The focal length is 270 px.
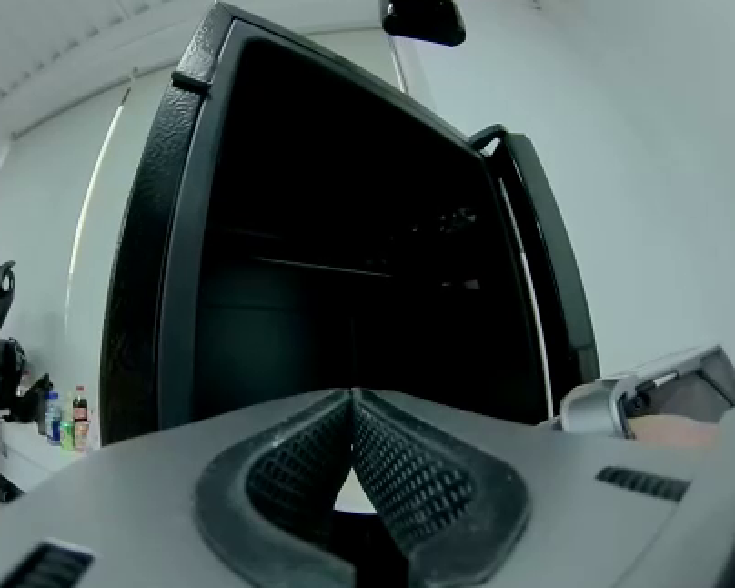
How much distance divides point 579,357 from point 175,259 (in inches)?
13.65

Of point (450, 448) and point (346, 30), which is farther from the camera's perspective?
point (346, 30)

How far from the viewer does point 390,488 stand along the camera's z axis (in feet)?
0.30

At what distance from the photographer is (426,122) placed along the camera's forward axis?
266 mm

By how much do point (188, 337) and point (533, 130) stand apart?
146.4 cm

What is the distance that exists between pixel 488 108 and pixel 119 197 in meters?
2.00

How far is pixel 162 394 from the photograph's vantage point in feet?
0.36

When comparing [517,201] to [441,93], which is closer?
[517,201]

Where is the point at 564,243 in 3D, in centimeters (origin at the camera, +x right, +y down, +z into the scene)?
(23.3, -5.4, 28.1)

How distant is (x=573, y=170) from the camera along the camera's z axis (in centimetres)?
99.0

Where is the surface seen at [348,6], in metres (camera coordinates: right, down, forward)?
(-0.111, -1.969, 1.287)

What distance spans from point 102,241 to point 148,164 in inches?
64.51

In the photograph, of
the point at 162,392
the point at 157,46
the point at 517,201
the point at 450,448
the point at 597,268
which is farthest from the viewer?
the point at 157,46

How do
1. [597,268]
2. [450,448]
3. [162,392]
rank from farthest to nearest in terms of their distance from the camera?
[597,268]
[162,392]
[450,448]

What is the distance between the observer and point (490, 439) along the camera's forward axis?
0.231 feet

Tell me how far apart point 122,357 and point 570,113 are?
1.77 metres

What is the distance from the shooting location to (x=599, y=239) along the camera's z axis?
0.94 m

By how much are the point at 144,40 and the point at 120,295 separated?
8.792ft

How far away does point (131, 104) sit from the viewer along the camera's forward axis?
1295 millimetres

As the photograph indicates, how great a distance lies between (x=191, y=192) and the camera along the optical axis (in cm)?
12.2

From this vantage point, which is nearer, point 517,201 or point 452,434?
point 452,434

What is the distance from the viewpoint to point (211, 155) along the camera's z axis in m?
0.13

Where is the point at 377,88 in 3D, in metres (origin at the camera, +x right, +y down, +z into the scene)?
(0.012, -0.202, 0.225)
